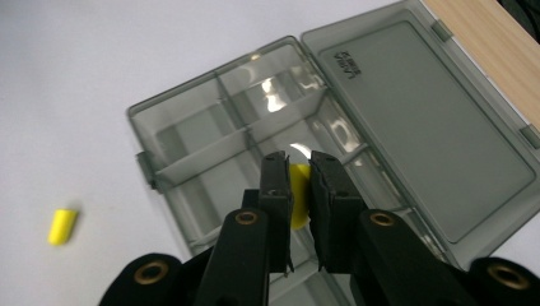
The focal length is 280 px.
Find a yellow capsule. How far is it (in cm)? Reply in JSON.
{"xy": [64, 214], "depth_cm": 19.0}
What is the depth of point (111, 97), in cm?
22.9
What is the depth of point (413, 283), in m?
0.045
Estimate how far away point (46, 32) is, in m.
0.246
